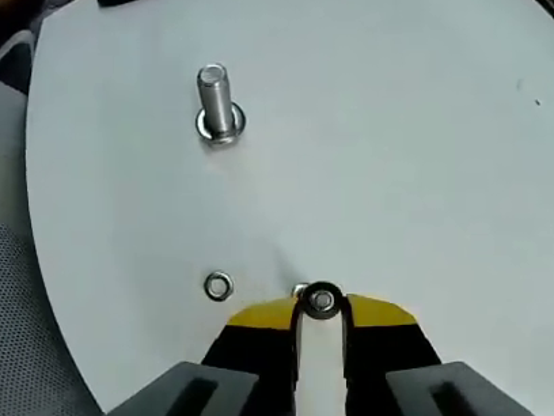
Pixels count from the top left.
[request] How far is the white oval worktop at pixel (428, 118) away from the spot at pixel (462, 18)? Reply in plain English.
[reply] roughly 9.9 in
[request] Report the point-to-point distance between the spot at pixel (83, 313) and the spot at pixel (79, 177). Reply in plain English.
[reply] The distance is about 4.2 in.
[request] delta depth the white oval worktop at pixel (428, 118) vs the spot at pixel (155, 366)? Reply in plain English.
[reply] My estimate is 2.6 in.
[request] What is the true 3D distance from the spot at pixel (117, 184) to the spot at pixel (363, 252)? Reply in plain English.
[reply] They're about 7.4 in apart.
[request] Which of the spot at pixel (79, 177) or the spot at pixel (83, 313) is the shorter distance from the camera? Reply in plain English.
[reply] The closer one is the spot at pixel (83, 313).
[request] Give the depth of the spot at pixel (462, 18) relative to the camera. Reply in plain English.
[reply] The spot at pixel (462, 18) sits about 11.5 in away.
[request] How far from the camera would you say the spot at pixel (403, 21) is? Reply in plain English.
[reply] Close to 10.6 in.
